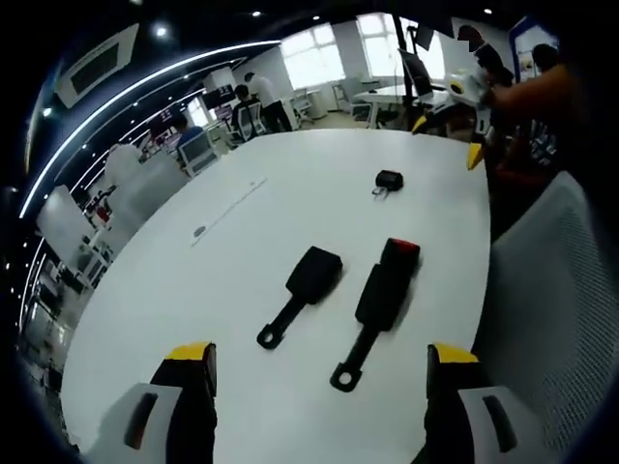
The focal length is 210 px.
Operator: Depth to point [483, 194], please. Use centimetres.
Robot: Roughly 32.4 cm.
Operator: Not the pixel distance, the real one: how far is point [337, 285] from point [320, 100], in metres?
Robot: Best guess: 4.773 m.
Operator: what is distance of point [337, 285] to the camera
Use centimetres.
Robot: Maybe 27.6 cm.
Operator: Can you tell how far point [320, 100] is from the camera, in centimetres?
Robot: I'd estimate 372.4 cm.
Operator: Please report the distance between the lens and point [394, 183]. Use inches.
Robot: Its depth is about 14.9 in.
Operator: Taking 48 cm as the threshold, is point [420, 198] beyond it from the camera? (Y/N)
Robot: N
